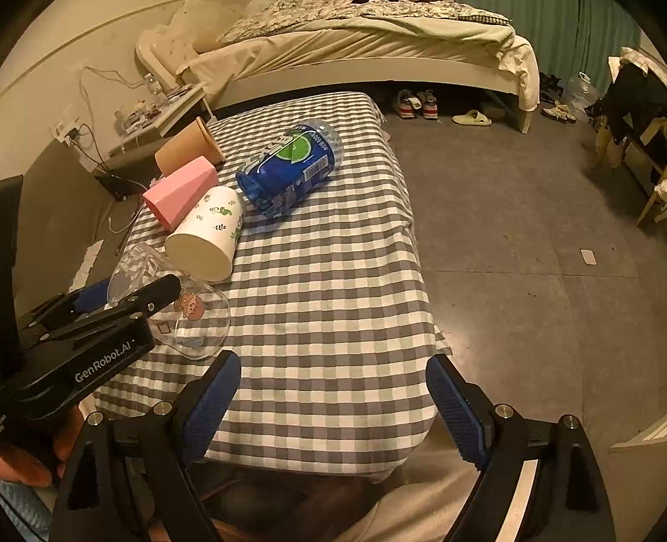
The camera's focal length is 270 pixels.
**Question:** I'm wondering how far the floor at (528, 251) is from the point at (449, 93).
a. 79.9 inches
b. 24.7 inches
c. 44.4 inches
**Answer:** c

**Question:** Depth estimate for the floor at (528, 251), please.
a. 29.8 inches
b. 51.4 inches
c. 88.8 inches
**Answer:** a

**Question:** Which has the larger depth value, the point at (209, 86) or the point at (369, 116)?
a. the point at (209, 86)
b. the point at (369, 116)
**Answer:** a

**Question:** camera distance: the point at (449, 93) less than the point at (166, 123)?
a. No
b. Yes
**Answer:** a

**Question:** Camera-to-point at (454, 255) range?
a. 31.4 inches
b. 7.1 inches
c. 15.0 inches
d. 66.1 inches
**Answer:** a

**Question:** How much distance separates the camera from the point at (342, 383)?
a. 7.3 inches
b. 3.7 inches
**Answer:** a

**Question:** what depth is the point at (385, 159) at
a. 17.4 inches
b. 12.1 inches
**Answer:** b

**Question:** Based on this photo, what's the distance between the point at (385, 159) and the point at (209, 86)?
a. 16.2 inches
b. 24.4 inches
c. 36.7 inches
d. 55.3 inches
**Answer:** d

